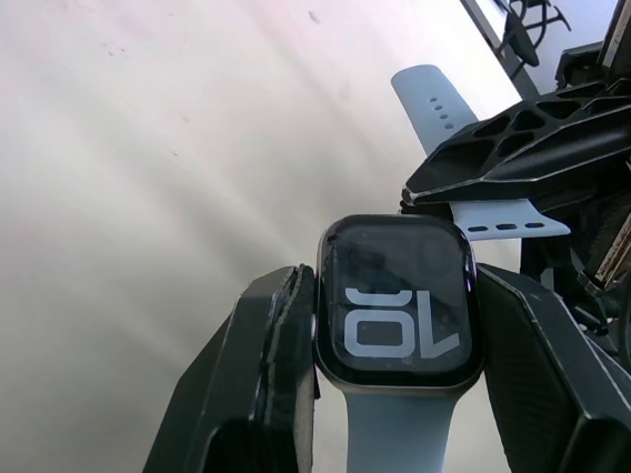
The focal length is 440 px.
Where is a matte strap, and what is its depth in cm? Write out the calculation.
Location: (398, 433)
Opposite edges: (348, 454), (443, 456)
Size in the image = √((443 - 348)² + (456 - 454)²) = 95 px
Actual size ≈ 2.0 cm
Distance = focal length · actual size / size in the image = 440 · 2.0 / 95 = 9.3 cm
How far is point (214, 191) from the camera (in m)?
0.154
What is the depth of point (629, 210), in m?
0.125
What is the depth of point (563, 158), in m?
0.104
